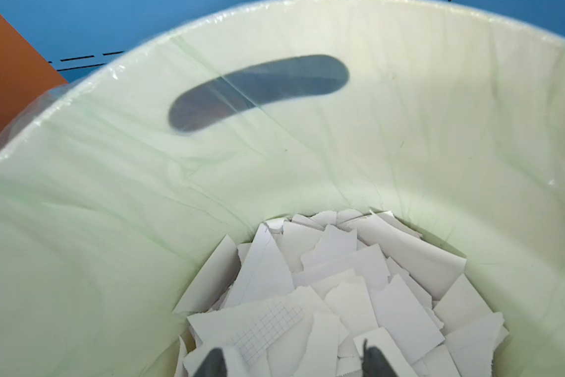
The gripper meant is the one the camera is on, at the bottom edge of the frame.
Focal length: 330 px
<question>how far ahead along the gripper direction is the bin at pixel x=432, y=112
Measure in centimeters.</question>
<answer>9.8</answer>
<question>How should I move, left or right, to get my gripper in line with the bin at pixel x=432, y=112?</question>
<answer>right</answer>
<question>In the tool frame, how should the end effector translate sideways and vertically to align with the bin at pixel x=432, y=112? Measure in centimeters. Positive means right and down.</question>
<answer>6.6, -4.1</answer>
